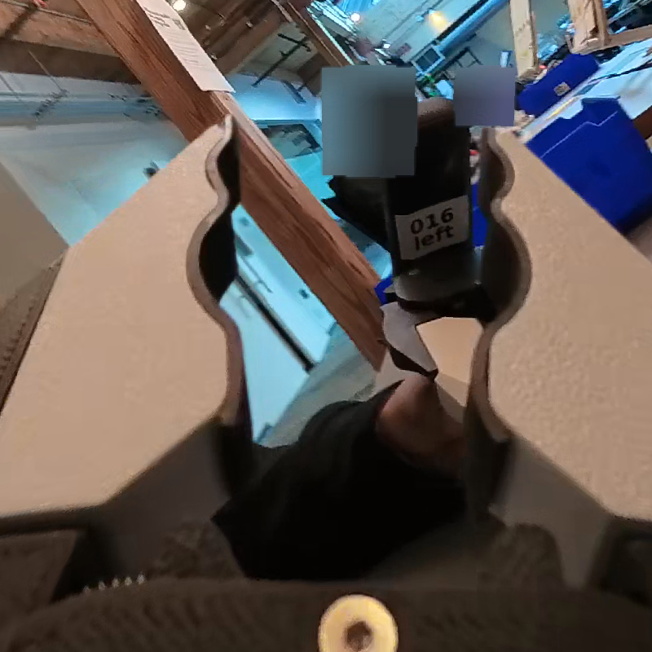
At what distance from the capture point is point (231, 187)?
12.5 cm

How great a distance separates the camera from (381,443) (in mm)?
389

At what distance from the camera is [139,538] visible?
7.2 centimetres

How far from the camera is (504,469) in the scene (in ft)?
0.250

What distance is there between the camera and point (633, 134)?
0.526 metres

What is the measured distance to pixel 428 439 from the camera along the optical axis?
1.157 feet

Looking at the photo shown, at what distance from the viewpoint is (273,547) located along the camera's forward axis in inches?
17.67

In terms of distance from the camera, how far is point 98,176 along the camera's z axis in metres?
4.862
